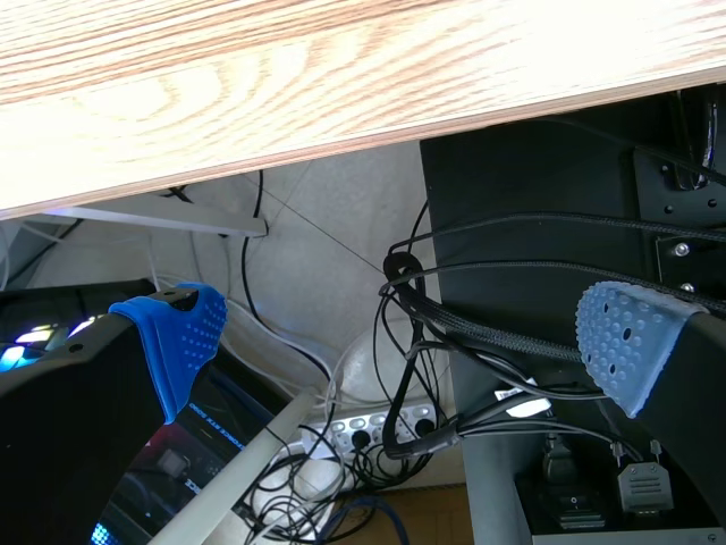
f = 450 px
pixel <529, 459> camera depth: 37.0 centimetres
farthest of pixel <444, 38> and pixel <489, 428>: pixel <489, 428>
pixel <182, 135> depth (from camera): 15.6 centimetres
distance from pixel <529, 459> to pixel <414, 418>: 48.2 centimetres
